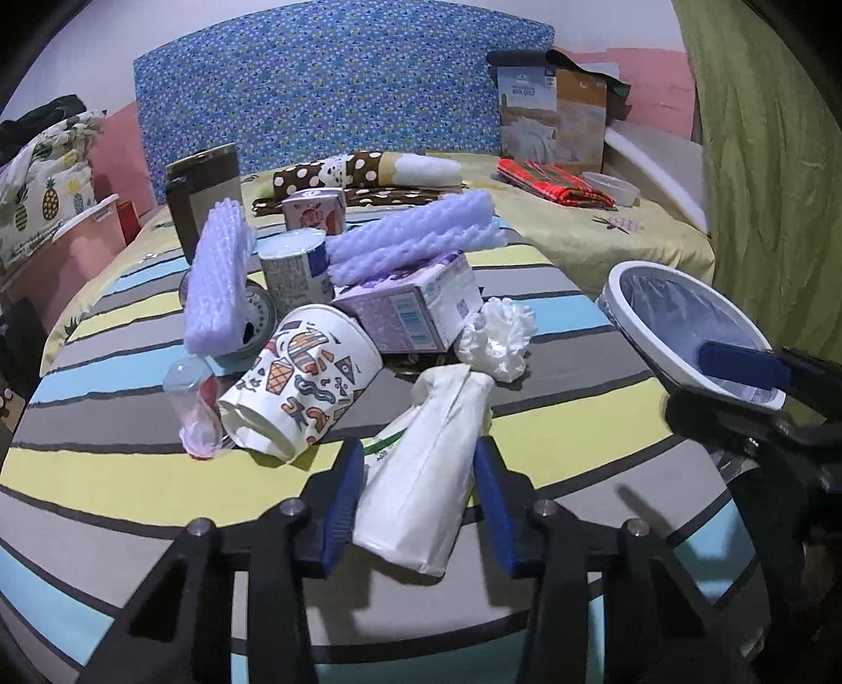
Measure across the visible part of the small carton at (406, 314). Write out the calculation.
Real span ≈ 6.8 cm
Edge pixels: (364, 329), (479, 291)
Apparent span = √((479 − 364)² + (329 − 291)²) = 121 px
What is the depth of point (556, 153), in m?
0.96
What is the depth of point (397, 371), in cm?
18.8
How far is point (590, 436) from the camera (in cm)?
15.2
